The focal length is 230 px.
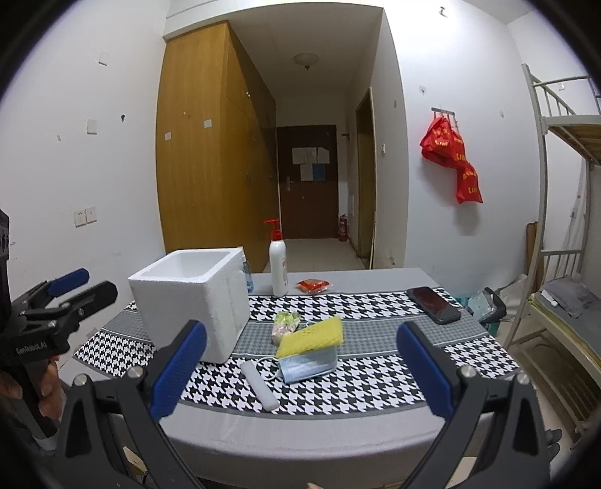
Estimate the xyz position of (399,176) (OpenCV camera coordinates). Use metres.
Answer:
(0.713, -0.573, 1.499)

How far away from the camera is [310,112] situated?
3.509 meters

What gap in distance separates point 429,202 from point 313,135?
9.694 ft

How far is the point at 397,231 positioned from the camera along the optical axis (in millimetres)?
1614

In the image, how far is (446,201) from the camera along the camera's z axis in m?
1.338

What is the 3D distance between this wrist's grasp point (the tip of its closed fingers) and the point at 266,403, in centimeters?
22.9

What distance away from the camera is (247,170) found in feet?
6.946

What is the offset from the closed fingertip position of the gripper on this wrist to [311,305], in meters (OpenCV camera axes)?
(0.024, 0.083, 0.423)

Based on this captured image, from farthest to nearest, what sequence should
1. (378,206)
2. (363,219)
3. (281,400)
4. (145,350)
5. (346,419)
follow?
(363,219)
(378,206)
(145,350)
(281,400)
(346,419)

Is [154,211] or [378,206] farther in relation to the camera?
[378,206]

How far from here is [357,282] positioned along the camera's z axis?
26.12 inches

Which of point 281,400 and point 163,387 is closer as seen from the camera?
point 163,387

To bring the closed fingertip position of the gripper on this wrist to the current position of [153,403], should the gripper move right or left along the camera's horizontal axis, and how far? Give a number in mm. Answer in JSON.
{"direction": "left", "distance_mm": 52}

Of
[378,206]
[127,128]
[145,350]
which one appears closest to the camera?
[145,350]

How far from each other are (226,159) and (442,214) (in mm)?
1617

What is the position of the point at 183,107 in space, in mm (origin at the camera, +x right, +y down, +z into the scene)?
(-904, -1139, 1320)

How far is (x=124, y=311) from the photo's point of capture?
50.5 cm

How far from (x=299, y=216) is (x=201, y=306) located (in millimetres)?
3871

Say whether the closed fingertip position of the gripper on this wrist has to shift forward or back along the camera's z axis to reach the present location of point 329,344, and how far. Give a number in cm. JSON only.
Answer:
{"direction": "forward", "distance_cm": 19.8}

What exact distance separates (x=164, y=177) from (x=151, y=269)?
4.963ft

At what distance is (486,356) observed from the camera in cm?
29.8

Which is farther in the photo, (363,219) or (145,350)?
(363,219)

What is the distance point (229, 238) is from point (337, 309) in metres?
1.356

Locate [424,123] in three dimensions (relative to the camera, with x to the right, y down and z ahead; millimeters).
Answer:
(823, -882, 1190)

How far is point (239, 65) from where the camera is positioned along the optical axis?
156.0 cm

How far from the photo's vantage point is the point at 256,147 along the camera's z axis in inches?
95.75

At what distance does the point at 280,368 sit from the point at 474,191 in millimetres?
1631
